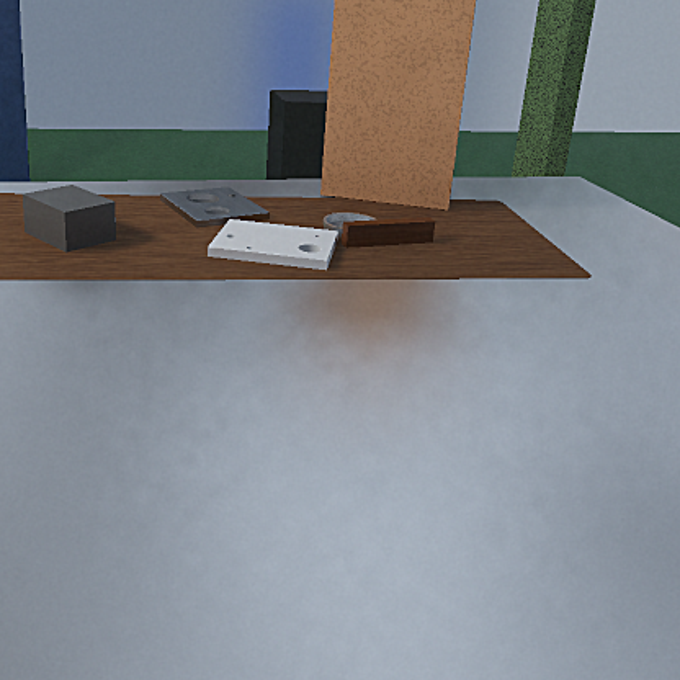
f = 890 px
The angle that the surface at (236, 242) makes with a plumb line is 88°.
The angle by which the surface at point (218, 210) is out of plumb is 86°.
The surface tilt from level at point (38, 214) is 90°.
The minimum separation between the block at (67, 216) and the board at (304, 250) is 9.7 centimeters.
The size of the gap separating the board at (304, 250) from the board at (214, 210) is 1.2 centimeters.
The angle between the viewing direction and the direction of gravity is 64°.
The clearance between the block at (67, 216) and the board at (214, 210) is 9.1 centimeters.
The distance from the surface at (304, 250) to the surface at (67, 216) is 22.9 centimeters.
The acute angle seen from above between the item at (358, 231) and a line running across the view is 22°.
